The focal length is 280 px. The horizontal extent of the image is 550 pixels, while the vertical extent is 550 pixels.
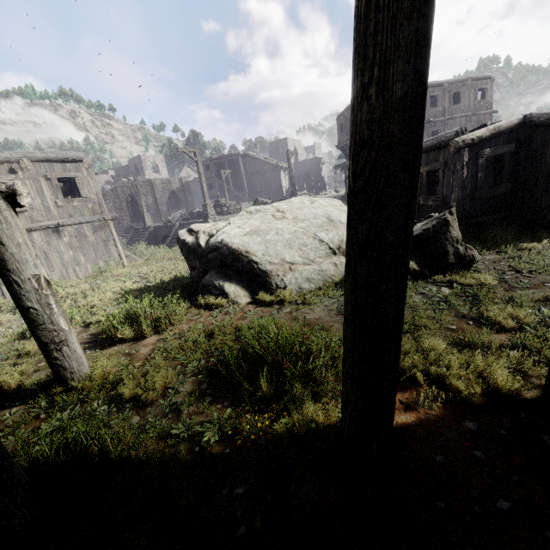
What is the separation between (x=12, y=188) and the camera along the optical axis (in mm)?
3342

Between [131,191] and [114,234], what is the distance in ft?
97.2

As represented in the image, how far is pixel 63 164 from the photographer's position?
1242 cm

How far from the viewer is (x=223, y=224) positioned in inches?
321

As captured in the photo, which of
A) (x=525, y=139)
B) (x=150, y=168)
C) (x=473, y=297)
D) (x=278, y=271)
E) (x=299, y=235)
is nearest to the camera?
(x=473, y=297)

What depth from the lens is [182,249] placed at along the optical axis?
8.22 metres

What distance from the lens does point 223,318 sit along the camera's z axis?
590 centimetres

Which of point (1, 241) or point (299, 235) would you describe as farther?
point (299, 235)

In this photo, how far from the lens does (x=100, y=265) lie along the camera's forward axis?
1370 centimetres

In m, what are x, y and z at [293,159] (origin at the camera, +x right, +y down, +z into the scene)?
(3.66, -22.92, 54.53)

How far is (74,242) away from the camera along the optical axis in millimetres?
12828

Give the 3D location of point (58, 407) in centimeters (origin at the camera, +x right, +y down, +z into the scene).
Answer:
(-302, 186, 384)

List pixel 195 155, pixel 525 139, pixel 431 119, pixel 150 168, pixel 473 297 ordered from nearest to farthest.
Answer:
pixel 473 297 → pixel 525 139 → pixel 195 155 → pixel 431 119 → pixel 150 168

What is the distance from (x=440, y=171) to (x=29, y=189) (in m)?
16.3

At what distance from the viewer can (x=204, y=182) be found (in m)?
18.8

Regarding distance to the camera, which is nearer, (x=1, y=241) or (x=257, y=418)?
(x=257, y=418)

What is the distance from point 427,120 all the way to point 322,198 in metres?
20.3

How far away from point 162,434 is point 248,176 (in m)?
43.3

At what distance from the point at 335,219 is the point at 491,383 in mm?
6123

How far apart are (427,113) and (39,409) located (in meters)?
30.1

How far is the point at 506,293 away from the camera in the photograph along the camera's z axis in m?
5.12

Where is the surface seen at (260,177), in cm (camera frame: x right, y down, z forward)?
(-219, -1504, 4241)

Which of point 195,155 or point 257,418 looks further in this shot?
point 195,155
